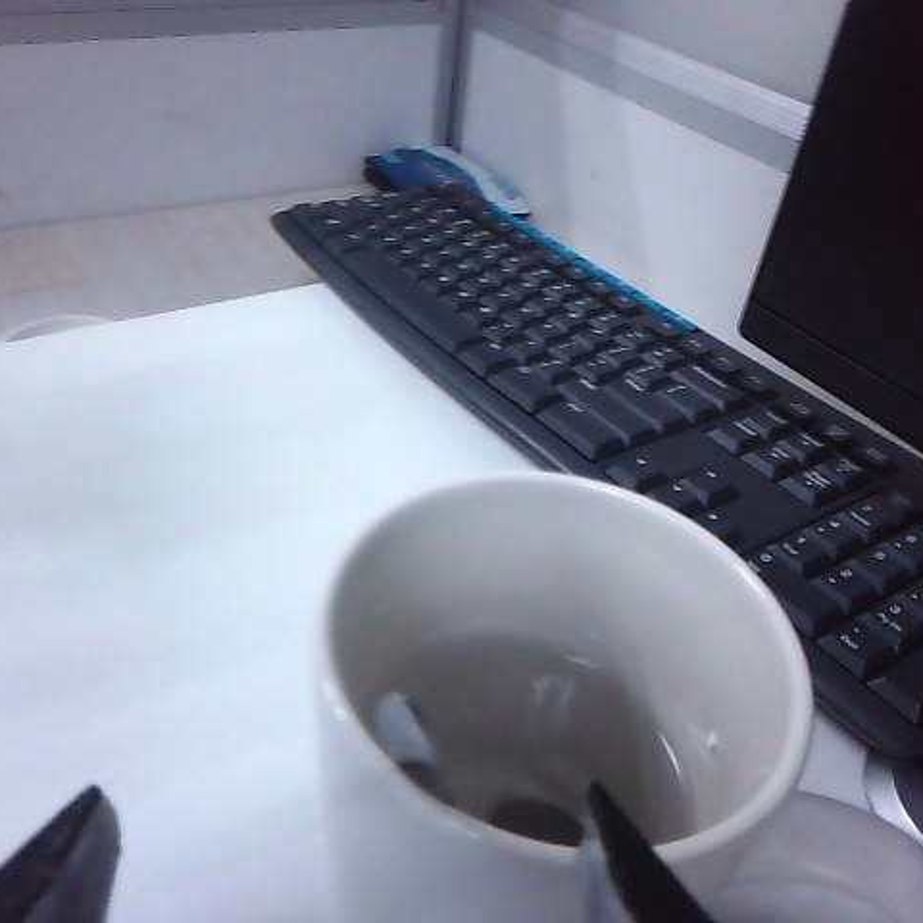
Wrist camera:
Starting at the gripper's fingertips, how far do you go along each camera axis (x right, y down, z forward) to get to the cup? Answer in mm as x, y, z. (40, 2, 97)
